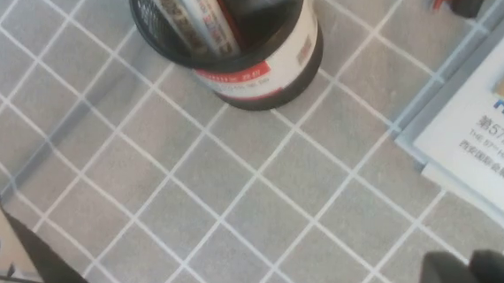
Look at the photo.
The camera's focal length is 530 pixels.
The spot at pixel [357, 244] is 0.0 inches above the work surface.
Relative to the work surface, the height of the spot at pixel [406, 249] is 0.0 inches.
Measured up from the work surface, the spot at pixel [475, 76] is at 0.6 inches.
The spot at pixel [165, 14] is 3.1 inches above the work surface.
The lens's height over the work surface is 13.1 inches.
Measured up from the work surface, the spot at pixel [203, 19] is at 3.0 inches.
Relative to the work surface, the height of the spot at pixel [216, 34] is 2.6 inches.
